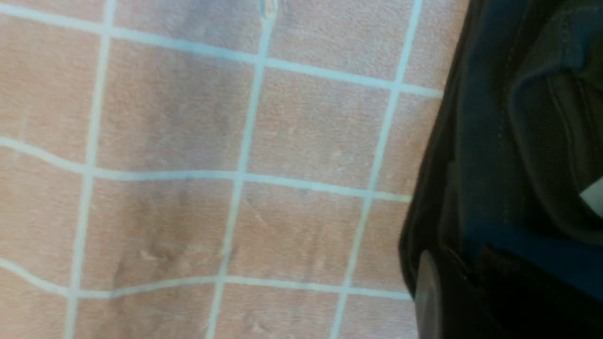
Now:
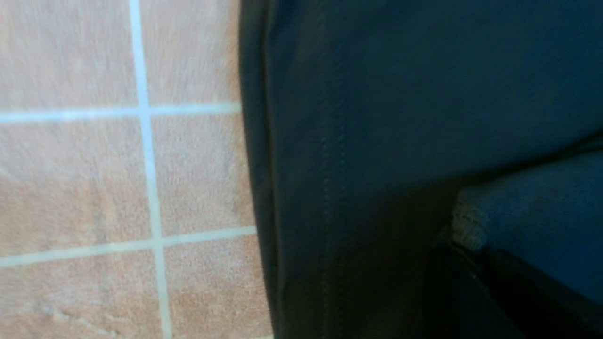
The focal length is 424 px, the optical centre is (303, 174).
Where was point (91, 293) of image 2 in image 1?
[286, 315]
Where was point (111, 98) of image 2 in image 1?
[350, 180]
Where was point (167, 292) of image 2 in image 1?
[339, 326]
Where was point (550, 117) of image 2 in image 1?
out of view
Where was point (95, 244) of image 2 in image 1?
[302, 280]
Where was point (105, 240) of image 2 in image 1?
[309, 279]
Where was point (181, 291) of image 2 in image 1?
[348, 328]
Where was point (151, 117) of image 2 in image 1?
[373, 198]
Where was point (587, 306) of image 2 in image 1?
on the gripper
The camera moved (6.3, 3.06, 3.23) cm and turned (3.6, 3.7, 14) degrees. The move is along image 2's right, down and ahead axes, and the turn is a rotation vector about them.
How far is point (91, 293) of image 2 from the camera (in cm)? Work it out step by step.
Match in image 1: (286, 315)
Lens distortion: small
Corrected for the turn = (286, 315) rotated by (-3.6, -3.7, -14) degrees = (297, 349)
Parallax in x = 297 - 91 = 206 px
Pixels from centre = 297 - 303 = -6 px
Depth = (focal length * move right - pixels from centre * move ahead) / parallax = (424 * 6.3 - (-6) * 3.23) / 206 = (2671.2 - (-19.38)) / 206 = 2690.58 / 206 = 13.1 cm
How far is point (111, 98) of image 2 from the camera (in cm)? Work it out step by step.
Match in image 1: (350, 180)
Lens distortion: small
Corrected for the turn = (350, 180) rotated by (-3.6, -3.7, -14) degrees = (326, 198)
Parallax in x = 326 - 111 = 215 px
Pixels from centre = 326 - 303 = 23 px
Depth = (focal length * move right - pixels from centre * move ahead) / parallax = (424 * 6.3 - 23 * 3.23) / 215 = (2671.2 - 74.29) / 215 = 2596.91 / 215 = 12.1 cm
